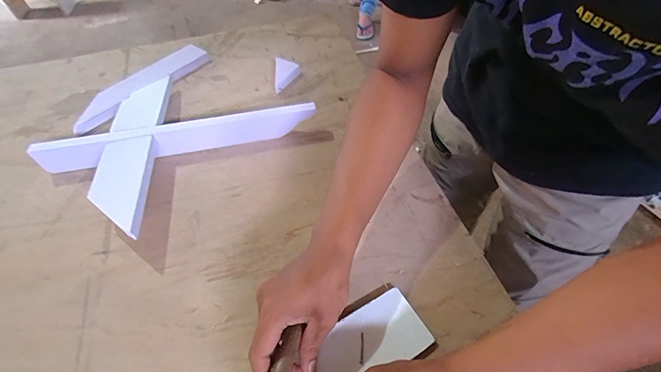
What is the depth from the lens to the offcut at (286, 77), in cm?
67.3
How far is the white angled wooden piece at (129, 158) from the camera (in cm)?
52.3
